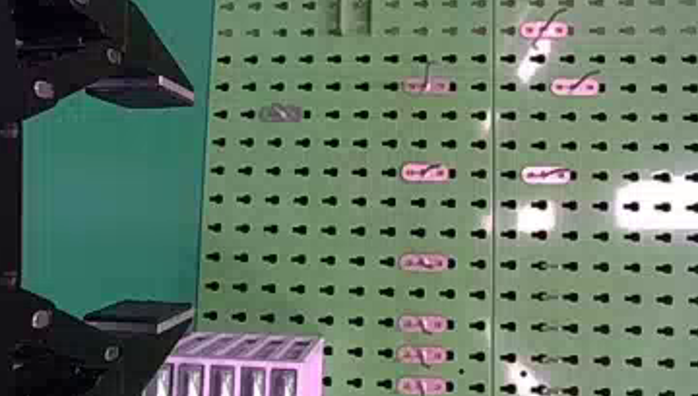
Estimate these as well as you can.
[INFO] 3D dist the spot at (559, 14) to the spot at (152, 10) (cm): 64.1
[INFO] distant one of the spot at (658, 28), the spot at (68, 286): spot at (658, 28)
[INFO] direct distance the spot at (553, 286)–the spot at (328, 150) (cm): 43.5
